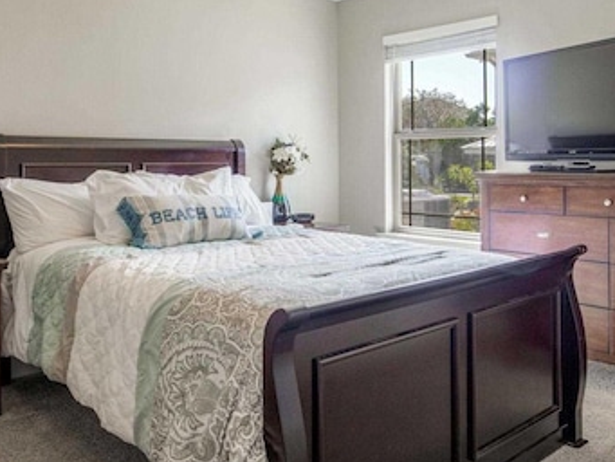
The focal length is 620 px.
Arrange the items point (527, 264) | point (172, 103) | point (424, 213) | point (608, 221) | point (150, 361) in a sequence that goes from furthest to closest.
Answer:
point (424, 213)
point (172, 103)
point (608, 221)
point (527, 264)
point (150, 361)

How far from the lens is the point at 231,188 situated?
12.2 ft

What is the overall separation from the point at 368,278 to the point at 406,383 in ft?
1.17

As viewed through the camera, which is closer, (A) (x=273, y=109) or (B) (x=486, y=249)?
(B) (x=486, y=249)

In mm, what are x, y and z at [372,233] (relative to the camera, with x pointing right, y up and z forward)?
(493, -11, 4976)

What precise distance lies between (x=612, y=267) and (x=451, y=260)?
1215 mm

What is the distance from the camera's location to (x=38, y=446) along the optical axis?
2520 mm

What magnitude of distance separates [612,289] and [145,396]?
93.8 inches

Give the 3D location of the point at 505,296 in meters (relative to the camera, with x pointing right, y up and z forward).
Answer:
(0.69, -0.22, 2.31)

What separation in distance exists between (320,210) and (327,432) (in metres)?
3.41

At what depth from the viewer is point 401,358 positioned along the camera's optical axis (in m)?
1.90

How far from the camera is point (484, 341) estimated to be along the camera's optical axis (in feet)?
7.25

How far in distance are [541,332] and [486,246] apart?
1274 mm

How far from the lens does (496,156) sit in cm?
436

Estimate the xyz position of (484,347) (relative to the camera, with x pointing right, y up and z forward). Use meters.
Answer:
(0.58, -0.38, 2.21)

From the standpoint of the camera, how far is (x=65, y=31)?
334 centimetres

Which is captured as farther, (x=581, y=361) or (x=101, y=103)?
(x=101, y=103)

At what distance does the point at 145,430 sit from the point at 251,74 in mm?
3025

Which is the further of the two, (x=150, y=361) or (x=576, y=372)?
(x=576, y=372)

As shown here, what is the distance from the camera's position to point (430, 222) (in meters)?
4.81

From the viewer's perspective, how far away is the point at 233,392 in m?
1.66

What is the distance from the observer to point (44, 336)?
103 inches

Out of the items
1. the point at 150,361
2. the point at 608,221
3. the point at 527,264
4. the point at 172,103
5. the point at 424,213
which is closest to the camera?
the point at 150,361
